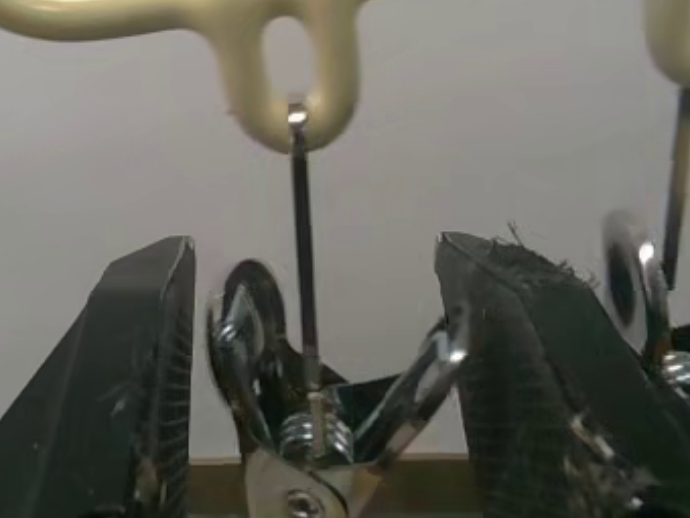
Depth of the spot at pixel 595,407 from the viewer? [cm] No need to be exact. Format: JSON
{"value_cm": 7}

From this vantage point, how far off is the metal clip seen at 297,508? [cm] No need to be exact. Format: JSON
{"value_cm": 10}

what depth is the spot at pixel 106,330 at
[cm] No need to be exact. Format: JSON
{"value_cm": 7}

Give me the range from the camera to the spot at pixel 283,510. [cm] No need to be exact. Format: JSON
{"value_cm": 10}

